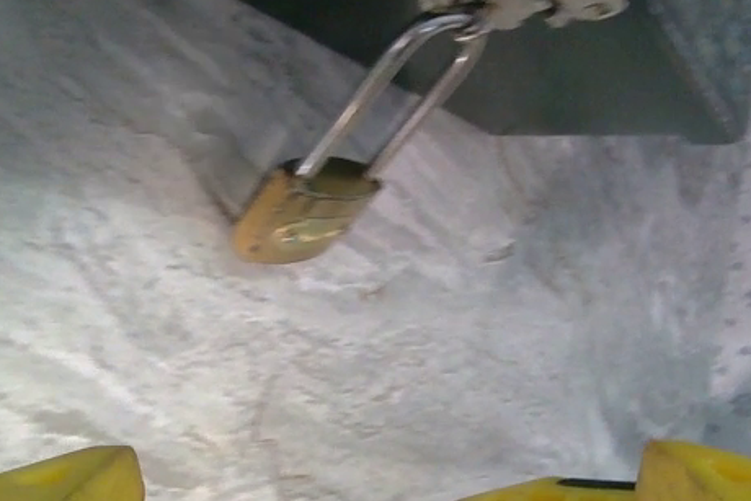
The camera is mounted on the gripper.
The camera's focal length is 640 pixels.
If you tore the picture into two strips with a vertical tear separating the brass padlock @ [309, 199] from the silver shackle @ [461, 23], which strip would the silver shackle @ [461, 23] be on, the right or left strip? Right.
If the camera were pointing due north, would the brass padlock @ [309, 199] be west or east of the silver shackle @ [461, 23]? West.
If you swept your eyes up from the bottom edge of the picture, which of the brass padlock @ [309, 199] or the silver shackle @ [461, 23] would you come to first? The brass padlock.
